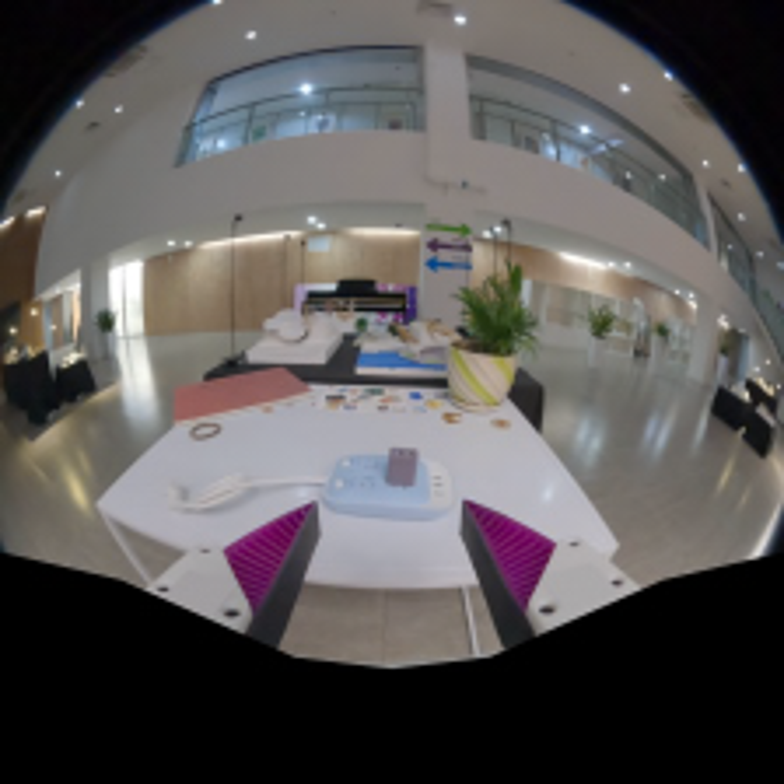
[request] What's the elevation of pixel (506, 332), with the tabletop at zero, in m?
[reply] 0.205
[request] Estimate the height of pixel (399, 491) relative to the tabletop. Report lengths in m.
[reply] 0.030
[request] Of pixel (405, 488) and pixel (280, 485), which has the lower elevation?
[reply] pixel (280, 485)
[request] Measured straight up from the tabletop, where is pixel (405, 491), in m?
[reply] 0.030
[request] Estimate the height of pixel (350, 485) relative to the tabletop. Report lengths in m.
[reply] 0.031
